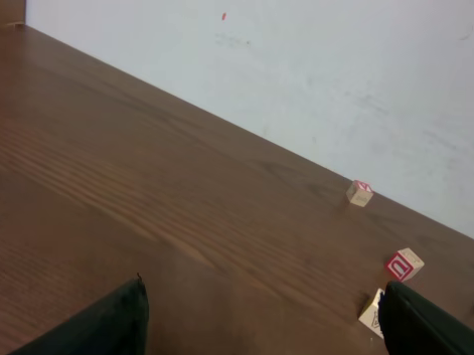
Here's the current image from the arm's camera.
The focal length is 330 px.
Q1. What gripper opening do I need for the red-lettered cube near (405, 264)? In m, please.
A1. I'd say 0.038 meters.

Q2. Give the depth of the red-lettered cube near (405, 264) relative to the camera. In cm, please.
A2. The red-lettered cube near (405, 264) sits about 41.4 centimeters away.

